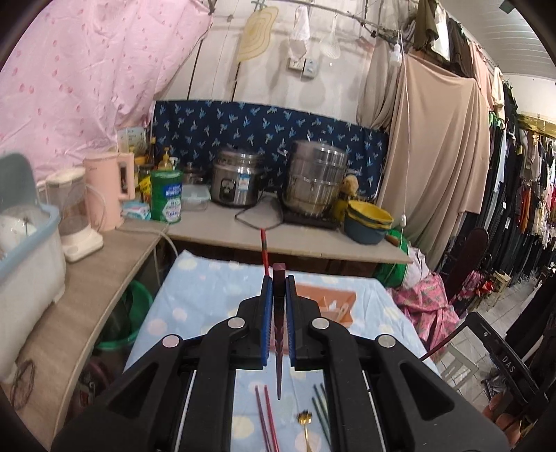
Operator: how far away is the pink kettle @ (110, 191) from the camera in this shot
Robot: 51.1 centimeters
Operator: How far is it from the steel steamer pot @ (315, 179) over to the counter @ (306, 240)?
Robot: 25.9 centimeters
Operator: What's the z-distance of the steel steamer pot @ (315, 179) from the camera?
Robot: 88.0 centimeters
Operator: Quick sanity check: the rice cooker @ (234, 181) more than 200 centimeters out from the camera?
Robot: No
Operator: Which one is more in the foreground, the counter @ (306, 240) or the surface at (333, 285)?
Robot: The surface at (333, 285)
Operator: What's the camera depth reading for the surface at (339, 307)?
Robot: 41.4 centimeters
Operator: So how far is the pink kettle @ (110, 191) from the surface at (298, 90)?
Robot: 115.2 centimeters
